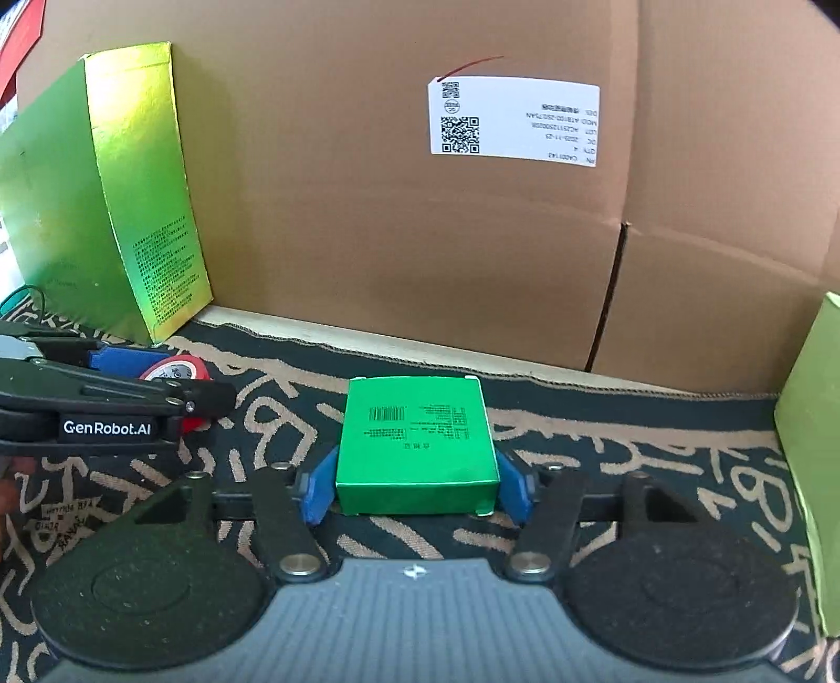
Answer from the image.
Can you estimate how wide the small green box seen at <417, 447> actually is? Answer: 2.1 inches.
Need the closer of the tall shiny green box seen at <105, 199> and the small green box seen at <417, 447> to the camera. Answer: The small green box.
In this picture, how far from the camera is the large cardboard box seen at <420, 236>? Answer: 7.8 inches.
